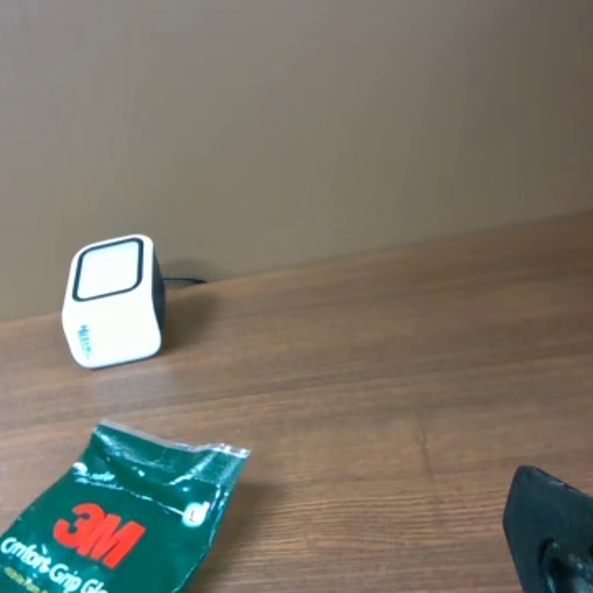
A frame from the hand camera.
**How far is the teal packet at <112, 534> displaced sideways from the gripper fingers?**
left: 8.0 cm

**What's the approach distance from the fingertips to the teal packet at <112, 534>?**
15.0 cm

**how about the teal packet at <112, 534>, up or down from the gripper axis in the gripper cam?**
down

